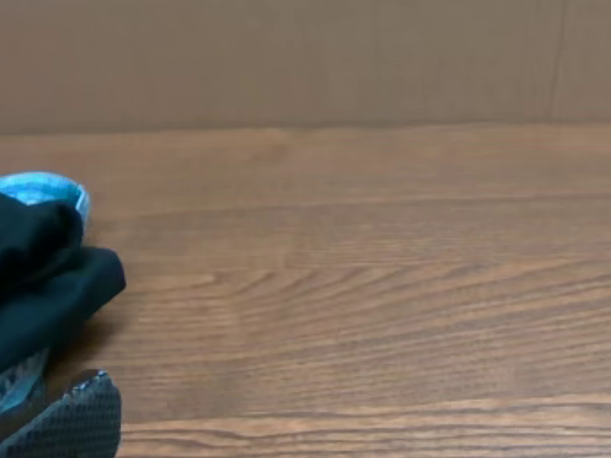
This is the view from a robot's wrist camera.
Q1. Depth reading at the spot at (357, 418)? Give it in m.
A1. About 0.299 m.

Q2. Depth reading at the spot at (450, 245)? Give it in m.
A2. About 0.417 m.

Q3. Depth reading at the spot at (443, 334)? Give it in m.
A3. About 0.342 m.

